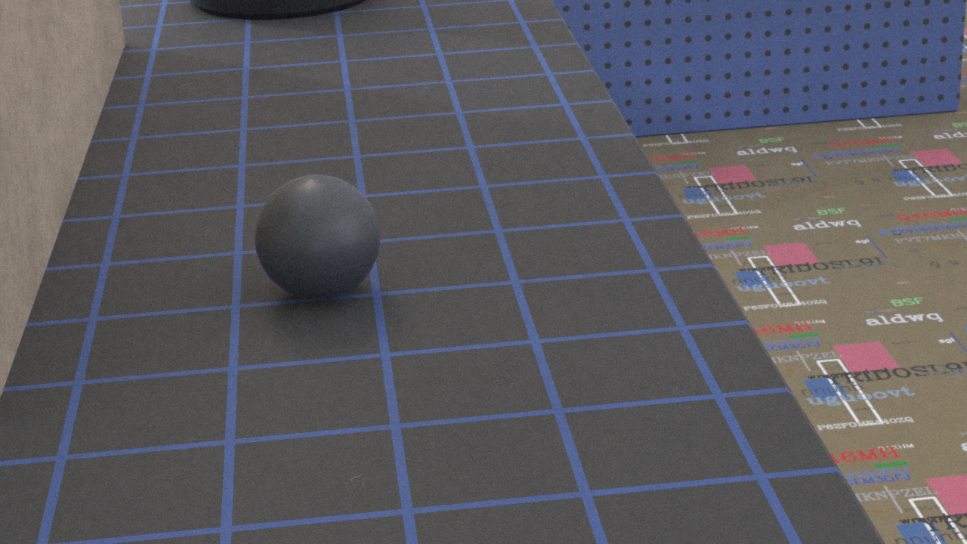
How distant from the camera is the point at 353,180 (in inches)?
25.69

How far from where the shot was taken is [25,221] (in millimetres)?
556

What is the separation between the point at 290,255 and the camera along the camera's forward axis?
1.737ft

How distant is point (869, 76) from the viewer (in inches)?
102.22

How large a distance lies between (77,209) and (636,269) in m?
0.21

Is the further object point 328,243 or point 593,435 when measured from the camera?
point 328,243

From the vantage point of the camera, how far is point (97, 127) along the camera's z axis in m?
0.73

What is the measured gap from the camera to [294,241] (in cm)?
52.8

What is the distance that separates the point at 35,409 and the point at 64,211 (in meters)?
0.16

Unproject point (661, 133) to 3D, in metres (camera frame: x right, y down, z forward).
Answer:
(0.269, -0.209, 2.594)

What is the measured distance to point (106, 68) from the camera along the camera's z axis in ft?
2.54

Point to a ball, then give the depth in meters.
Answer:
(317,237), 0.527 meters

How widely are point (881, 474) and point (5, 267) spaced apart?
126.8cm

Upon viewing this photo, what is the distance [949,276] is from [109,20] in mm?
1483

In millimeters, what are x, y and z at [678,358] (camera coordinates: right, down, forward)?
(57, 25, 501)

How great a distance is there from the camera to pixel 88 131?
27.80 inches

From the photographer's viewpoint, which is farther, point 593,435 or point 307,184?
point 307,184
